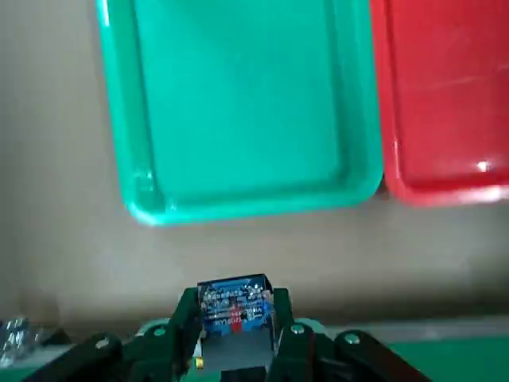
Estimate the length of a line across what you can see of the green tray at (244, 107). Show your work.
True size ≈ 26.5 cm
Edge pixels: (110, 114), (375, 91)
Size in pixels = sqrt((375 - 110)^2 + (114 - 91)^2) = 266 px
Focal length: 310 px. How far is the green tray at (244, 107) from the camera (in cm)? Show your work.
Depth = focal length * true size / size in pixels = 310 * 26.5 / 266 = 30.9 cm
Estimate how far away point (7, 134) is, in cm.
35.1
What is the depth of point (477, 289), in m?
0.330
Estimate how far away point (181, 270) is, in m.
0.348
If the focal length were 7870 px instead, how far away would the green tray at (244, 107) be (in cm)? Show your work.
Depth = focal length * true size / size in pixels = 7870 * 26.5 / 266 = 784.0 cm
